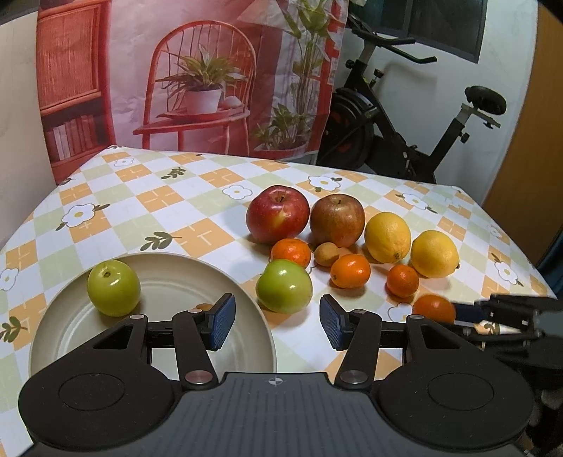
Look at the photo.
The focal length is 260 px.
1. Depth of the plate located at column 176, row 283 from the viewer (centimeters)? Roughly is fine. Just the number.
22
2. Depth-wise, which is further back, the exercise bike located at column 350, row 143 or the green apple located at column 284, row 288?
exercise bike
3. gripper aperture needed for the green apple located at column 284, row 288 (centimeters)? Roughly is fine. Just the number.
5
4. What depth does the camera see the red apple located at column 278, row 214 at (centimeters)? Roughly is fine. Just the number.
26
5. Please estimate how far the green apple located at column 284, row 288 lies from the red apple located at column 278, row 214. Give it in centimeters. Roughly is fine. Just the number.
8
